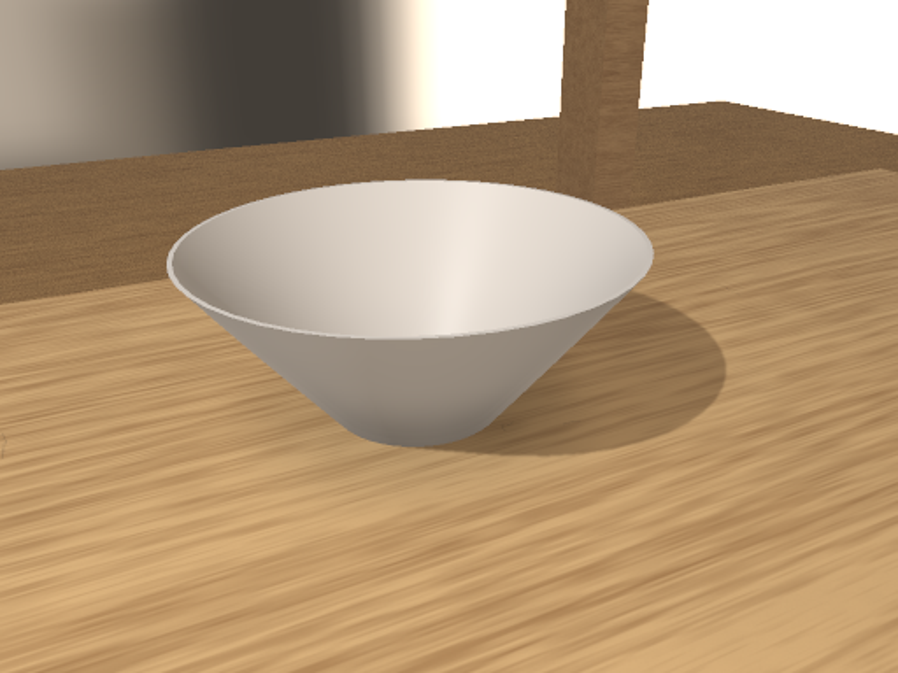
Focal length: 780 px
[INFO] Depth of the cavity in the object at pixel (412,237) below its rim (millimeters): 70
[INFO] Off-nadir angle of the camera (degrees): 65
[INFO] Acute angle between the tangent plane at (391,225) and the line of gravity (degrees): 37
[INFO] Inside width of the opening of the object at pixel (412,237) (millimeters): 193
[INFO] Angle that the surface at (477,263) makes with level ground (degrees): 53
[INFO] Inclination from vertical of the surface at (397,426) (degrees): 38
